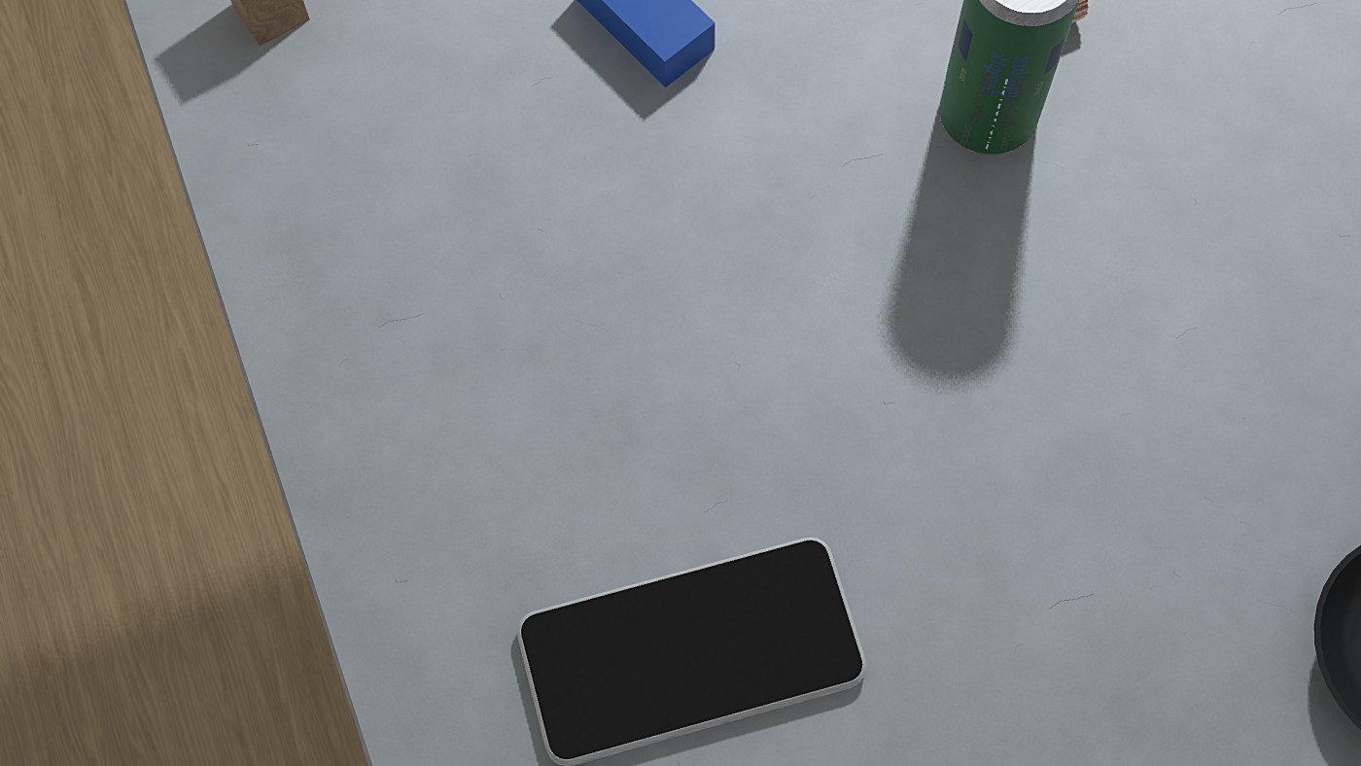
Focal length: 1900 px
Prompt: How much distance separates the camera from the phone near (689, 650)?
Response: About 89.8cm.

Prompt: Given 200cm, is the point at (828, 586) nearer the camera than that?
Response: Yes.

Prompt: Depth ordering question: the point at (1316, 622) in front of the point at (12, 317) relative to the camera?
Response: Yes.

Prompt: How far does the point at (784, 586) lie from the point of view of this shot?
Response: About 90.9cm.

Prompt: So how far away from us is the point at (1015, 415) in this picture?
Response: About 94.9cm.

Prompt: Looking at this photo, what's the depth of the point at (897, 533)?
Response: About 92.7cm.

